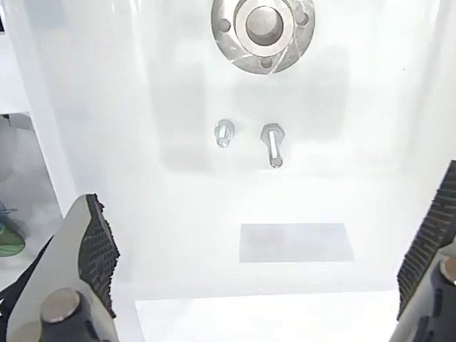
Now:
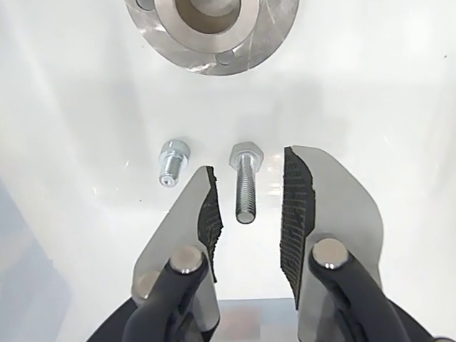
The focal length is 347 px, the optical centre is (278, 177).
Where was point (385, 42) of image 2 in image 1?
[365, 59]
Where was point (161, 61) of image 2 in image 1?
[226, 65]
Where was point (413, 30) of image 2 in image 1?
[382, 51]
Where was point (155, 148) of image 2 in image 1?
[212, 125]
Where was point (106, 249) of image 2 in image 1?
[159, 208]
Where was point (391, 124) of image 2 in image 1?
[370, 114]
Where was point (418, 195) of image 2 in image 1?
[392, 171]
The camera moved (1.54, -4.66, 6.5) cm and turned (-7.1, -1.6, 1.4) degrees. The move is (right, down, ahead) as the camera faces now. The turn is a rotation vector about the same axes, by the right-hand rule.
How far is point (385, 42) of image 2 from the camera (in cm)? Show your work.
In image 1: (365, 59)
Lens distortion: small
Corrected for the turn = (365, 59) rotated by (7.1, 1.6, -1.4) degrees = (377, 5)
Shift in y = 5 - 42 = -37 px
Pixels from centre = 5 - 177 = -172 px
Depth = (focal length * move down - pixels from centre * move ahead) / shift = (347 * (-4.66) - (-172) * 6.5) / (-37) = (-1617.02 - (-1118)) / (-37) = -499.02 / (-37) = 13.5 cm
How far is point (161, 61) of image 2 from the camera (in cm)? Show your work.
In image 1: (226, 65)
Lens distortion: small
Corrected for the turn = (226, 65) rotated by (7.1, 1.6, -1.4) degrees = (230, 17)
Shift in x = 230 - 161 = 69 px
Pixels from centre = 230 - 278 = -48 px
Depth = (focal length * move right - pixels from centre * move ahead) / shift = (347 * 1.54 - (-48) * 6.5) / 69 = (534.38 - (-312)) / 69 = 846.38 / 69 = 12.3 cm
